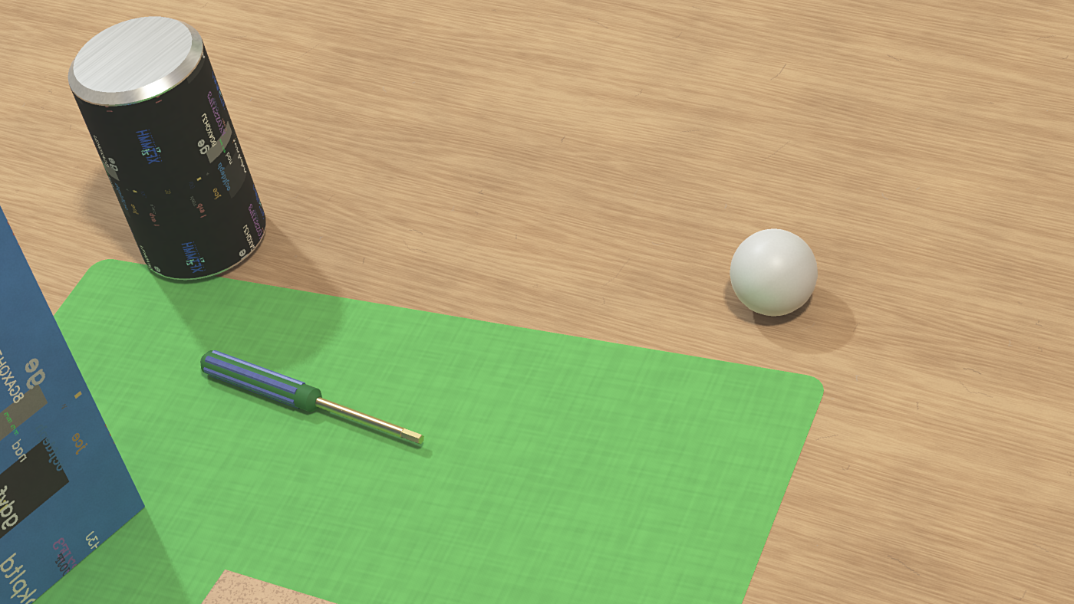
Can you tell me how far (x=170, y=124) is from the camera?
0.936m

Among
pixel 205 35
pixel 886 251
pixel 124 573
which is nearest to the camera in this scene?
pixel 124 573

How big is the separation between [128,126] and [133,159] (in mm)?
21

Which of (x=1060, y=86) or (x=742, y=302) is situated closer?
(x=742, y=302)

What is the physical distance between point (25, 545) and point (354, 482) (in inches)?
5.68

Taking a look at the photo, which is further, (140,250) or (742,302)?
(140,250)

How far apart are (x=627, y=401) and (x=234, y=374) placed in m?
0.188

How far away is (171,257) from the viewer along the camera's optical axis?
992 mm

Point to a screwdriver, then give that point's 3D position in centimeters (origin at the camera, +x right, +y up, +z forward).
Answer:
(289, 391), at (-11.5, -4.1, 92.1)

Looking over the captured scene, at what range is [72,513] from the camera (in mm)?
867

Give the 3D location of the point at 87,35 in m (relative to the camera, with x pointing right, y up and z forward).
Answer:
(-0.267, 0.158, 1.182)

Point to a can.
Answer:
(169, 146)

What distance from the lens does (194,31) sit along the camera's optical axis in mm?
952

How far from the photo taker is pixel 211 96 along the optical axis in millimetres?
951

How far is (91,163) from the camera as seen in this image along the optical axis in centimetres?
109.1

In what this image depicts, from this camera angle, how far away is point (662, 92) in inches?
41.32

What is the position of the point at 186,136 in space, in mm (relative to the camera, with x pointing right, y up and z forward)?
(-166, 78, 945)

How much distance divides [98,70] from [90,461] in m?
0.194

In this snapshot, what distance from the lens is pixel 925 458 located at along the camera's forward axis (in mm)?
843
